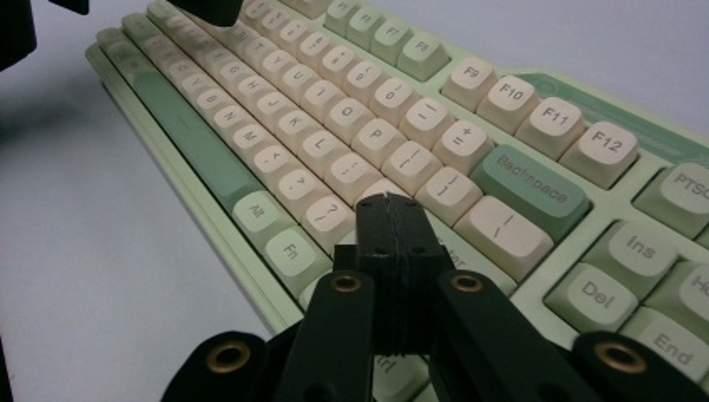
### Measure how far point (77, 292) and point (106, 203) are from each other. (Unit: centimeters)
4.9 cm

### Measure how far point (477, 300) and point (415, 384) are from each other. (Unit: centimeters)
4.9 cm

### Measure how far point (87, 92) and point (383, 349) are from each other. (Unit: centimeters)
28.1 cm

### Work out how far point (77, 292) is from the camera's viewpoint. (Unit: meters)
0.164 m

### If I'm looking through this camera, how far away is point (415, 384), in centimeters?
10.1 cm

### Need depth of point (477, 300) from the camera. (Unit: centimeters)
6.5 cm

